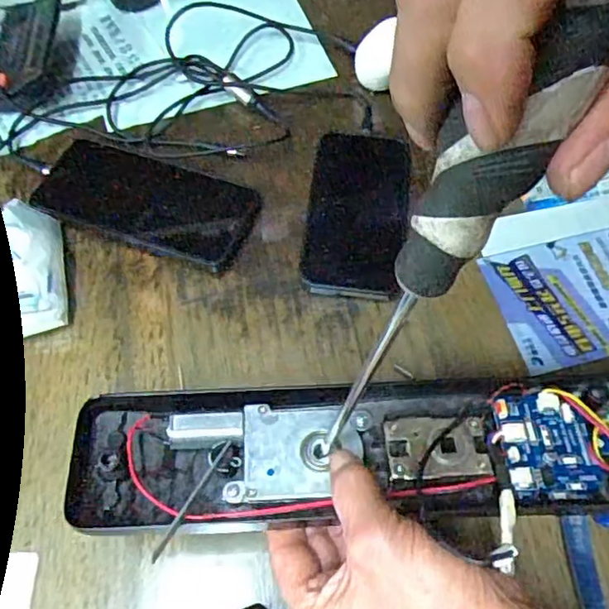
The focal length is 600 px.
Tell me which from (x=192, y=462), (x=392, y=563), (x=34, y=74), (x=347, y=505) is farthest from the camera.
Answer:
(x=34, y=74)

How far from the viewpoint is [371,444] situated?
0.34 meters

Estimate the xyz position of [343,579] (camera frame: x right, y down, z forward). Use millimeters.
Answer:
(17, 122, 267)

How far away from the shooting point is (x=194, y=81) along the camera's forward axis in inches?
21.17

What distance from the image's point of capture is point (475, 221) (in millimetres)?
182

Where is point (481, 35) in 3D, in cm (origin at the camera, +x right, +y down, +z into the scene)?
(3.9, -5.9, 13.2)

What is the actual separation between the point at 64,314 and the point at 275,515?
22.0 centimetres

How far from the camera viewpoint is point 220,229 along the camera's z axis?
0.46m

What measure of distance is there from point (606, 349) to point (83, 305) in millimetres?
378

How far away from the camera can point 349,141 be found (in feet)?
1.63

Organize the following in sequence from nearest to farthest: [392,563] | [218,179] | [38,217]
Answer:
[392,563] → [38,217] → [218,179]

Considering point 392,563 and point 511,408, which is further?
point 511,408

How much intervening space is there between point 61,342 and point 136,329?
5.4cm

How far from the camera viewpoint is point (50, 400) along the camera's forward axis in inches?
16.49

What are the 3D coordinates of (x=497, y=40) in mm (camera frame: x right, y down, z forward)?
(41, -56, 128)

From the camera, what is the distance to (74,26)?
601 mm

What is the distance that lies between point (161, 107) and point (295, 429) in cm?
34.5

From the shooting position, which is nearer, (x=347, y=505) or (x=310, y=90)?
(x=347, y=505)

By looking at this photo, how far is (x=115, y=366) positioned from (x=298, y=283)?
14.4 cm

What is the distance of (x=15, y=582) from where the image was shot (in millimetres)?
363

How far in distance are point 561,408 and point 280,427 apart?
0.516 ft

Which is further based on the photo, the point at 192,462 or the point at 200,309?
the point at 200,309

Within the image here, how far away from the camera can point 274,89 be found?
1.750 ft
